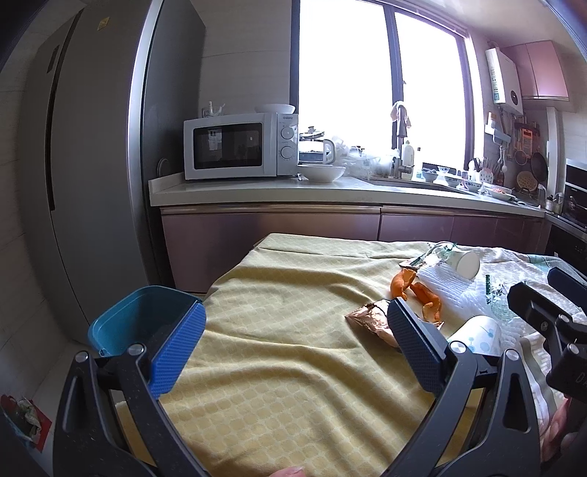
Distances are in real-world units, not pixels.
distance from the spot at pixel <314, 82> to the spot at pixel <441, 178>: 96.4 cm.
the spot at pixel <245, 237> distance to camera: 68.2 cm.
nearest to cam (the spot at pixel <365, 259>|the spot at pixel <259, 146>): The spot at pixel <365, 259>.
